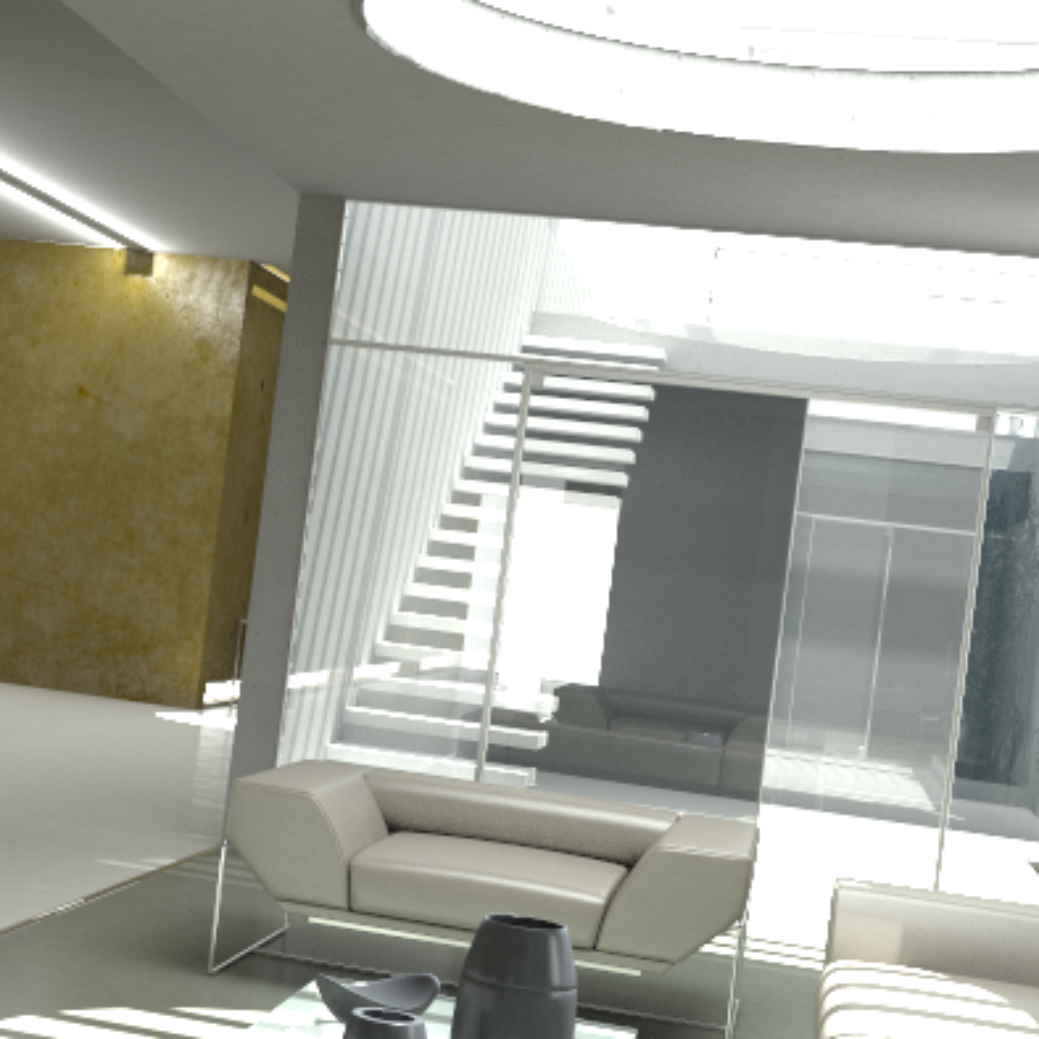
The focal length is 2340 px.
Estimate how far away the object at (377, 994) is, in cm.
526.5
